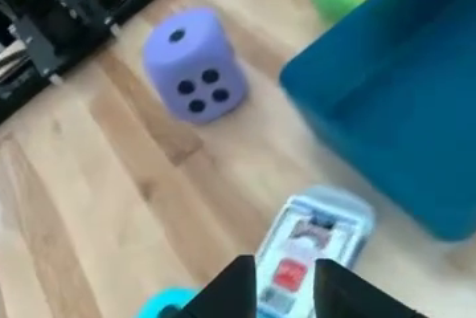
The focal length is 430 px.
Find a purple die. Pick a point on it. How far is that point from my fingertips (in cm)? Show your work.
Where the fingertips would meet: at (286, 274), depth: about 10.9 cm
Purple die: at (193, 70), depth: about 39.0 cm
Ahead = object depth - fingertip depth = 39.0 - 10.9 = 28.1 cm
Right of the fingertips: about -5.7 cm
Down from the fingertips: about -13.6 cm
Straight-line distance = sqrt(ahead^2 + right^2 + down^2) = sqrt(28.1^2 + (-5.7)^2 + (-13.6)^2) = 31.7 cm
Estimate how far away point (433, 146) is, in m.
0.34
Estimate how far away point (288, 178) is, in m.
0.38
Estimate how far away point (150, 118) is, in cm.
48.5
